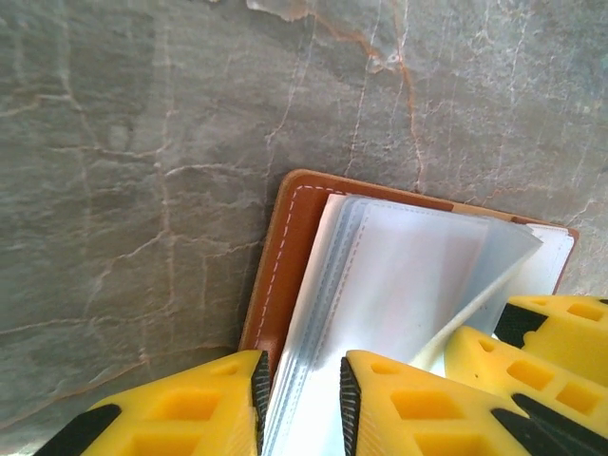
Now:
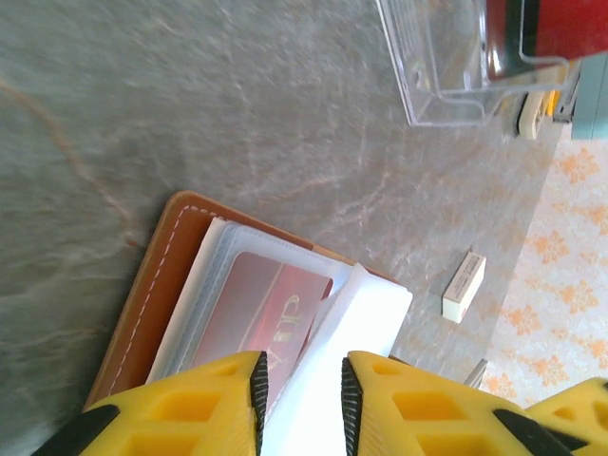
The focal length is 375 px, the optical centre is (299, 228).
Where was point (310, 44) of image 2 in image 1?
[568, 65]
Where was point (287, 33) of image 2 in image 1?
[555, 54]
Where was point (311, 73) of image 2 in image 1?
[561, 90]
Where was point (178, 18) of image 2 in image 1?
[494, 32]
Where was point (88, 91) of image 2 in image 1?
[434, 73]
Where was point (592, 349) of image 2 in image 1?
out of view
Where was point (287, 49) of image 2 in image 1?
[551, 67]
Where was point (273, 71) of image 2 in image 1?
[536, 83]
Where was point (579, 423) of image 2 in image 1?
out of view
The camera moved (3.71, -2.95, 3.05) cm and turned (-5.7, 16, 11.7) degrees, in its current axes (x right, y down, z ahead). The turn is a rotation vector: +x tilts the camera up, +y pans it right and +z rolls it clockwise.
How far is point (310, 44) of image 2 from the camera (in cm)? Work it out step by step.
In image 1: (568, 65)
Lens distortion: small
Corrected for the turn = (568, 65) rotated by (5.7, -16, -11.7) degrees = (406, 6)
Disparity in x = 406 − 310 = 96 px
Pixels from centre = 406 − 299 = 107 px
Depth = (focal length × move right − pixels from centre × move ahead) / disparity = (375 × 3.71 − 107 × 3.05) / 96 = (1391.25 − 326.35) / 96 = 1064.9 / 96 = 11.1 cm
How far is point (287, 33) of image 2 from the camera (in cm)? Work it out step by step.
In image 1: (555, 54)
Lens distortion: small
Corrected for the turn = (555, 54) rotated by (5.7, -16, -11.7) degrees = (394, -4)
Disparity in x = 394 − 287 = 107 px
Pixels from centre = 394 − 299 = 95 px
Depth = (focal length × move right − pixels from centre × move ahead) / disparity = (375 × 3.71 − 95 × 3.05) / 107 = (1391.25 − 289.75) / 107 = 1101.5 / 107 = 10.3 cm
